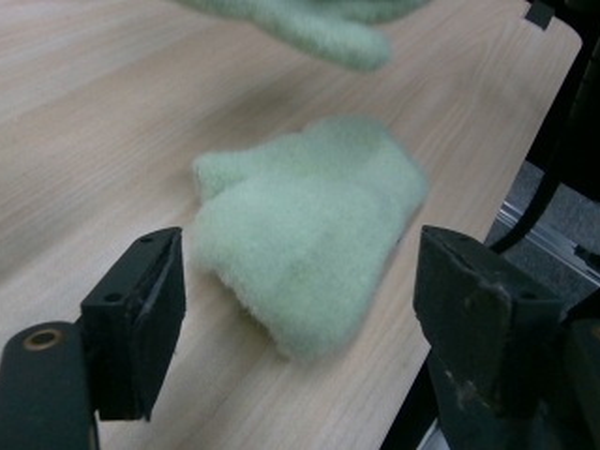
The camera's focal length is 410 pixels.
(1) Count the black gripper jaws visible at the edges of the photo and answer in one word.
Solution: Two
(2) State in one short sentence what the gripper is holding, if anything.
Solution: The gripper is open and isn't holding anything.
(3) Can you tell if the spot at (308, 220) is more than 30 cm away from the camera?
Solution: no
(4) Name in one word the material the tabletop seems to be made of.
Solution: Wood
